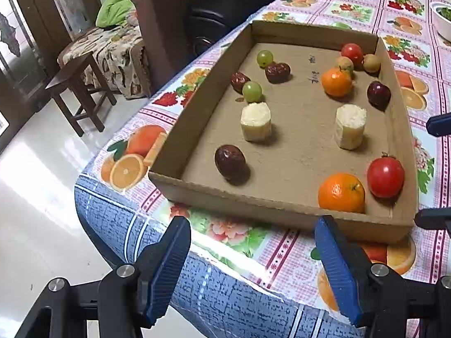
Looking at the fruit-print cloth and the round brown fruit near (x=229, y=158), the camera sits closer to the fruit-print cloth.
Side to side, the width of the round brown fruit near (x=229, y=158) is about 2.4 cm.
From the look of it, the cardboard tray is 22.3 cm from the camera.
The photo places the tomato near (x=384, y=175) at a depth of 17.8 cm.
